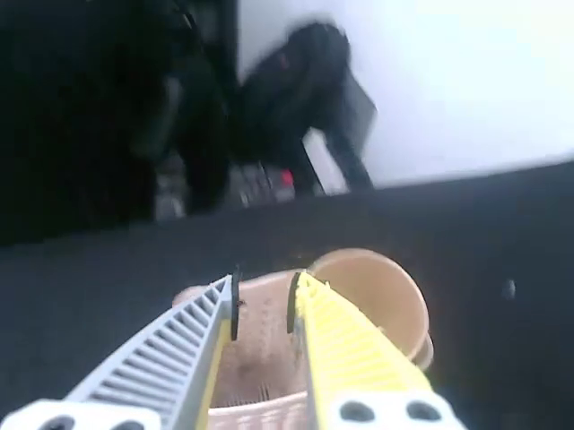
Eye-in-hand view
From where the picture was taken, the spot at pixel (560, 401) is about 404 millimeters away.
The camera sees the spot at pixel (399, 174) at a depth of 1046 millimeters.
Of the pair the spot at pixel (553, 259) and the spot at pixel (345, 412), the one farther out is the spot at pixel (553, 259).
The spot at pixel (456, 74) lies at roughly 833 millimeters from the camera.
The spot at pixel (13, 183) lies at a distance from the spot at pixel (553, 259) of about 702 millimeters.
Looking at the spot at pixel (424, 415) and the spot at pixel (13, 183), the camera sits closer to the spot at pixel (424, 415).
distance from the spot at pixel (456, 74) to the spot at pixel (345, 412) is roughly 892 millimeters
